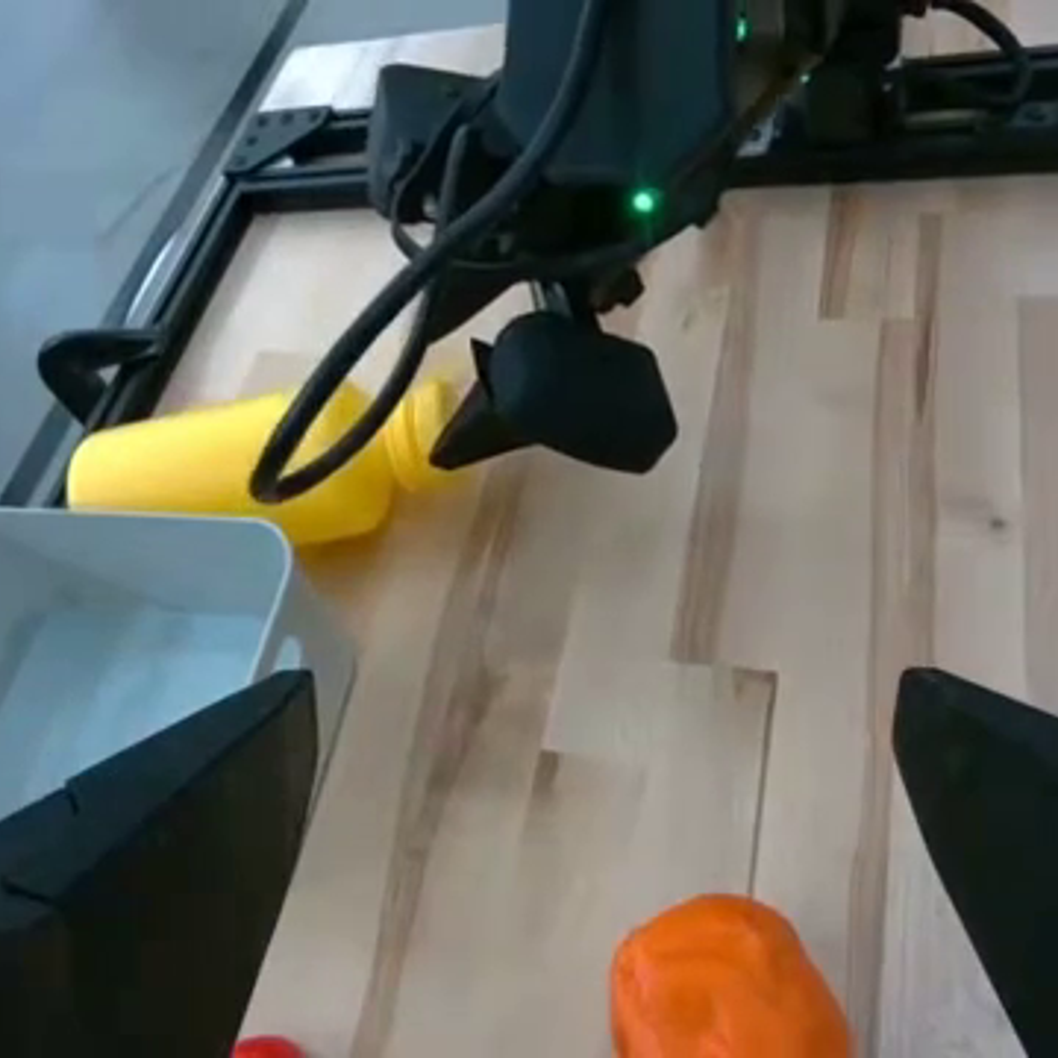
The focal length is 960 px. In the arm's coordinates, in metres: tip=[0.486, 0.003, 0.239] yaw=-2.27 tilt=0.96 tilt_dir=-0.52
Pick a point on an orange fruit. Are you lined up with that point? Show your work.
Orange fruit: at (733, 985)
Spot straight below the gripper: (736, 974)
Gap right in the picture ≈ 0.000 m
Gap up in the picture ≈ -0.003 m
Picture right, in the arm's axes = (cos(yaw), sin(yaw)) = (cos(-2.27), sin(-2.27)) = (-0.644, -0.765)
Picture up, in the arm's axes = (-sin(yaw), cos(yaw)) = (0.765, -0.644)
Move = gap right · picture right + gap up · picture up = 0.000 · (-0.644, -0.765) + (-0.003) · (0.765, -0.644) = (-0.002, 0.002) m
New position = tip + move = (0.486, 0.003) + (-0.002, 0.002) = (0.484, 0.005) m
Distance to move = √((-0.002)² + 0.002²) = 0.003 m
Lined up (within 0.02 m)? 0.003 < 0.02, so yes
